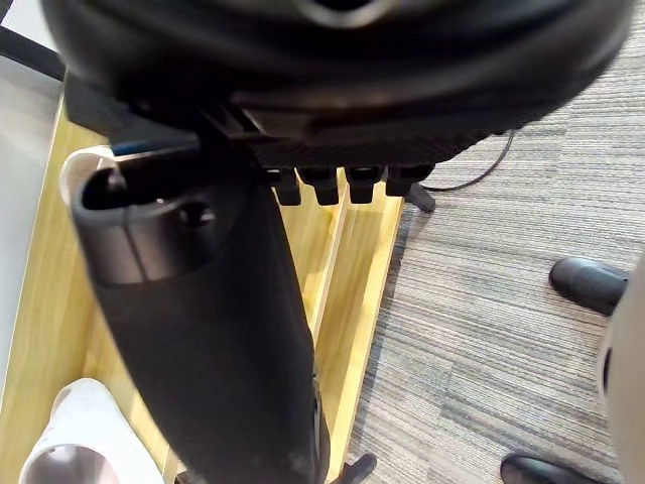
Is the spot at (200, 455) nearer than 0.1 m to the camera or not? Yes.
camera to the spot at (262, 454) distance pls
(Unit: m) 0.069 m.
What's the z-distance of the spot at (530, 460) from the camera (m)? 0.462 m.
How far is the spot at (530, 460) to the spot at (501, 320) (m)? 0.213 m.
